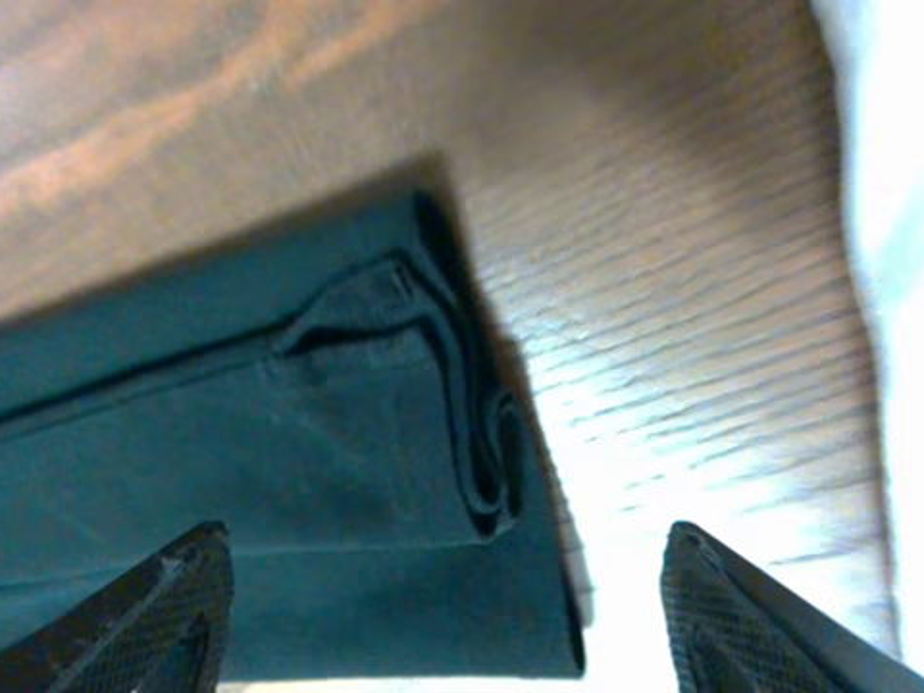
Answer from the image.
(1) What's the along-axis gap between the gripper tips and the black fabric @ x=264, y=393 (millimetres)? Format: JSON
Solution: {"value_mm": 88}
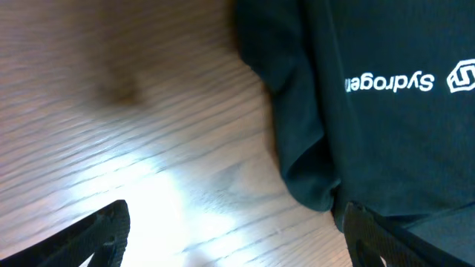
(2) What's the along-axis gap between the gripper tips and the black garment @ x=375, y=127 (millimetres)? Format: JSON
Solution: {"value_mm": 87}
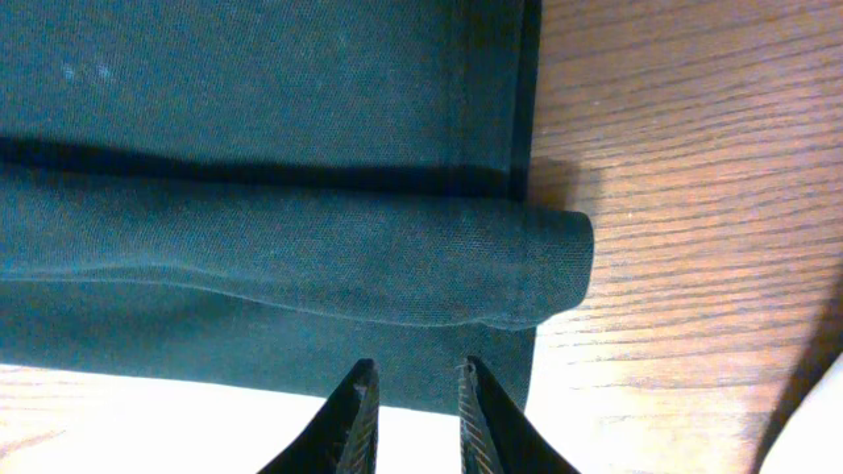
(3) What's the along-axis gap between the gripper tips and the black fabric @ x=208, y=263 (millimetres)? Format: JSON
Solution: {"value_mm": 43}
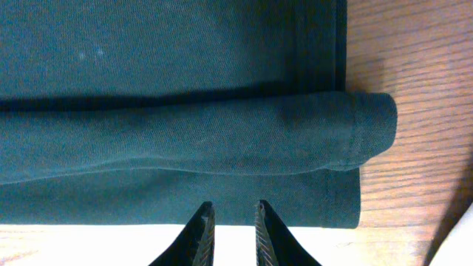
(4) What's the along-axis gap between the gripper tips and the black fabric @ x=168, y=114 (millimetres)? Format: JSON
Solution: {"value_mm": 48}
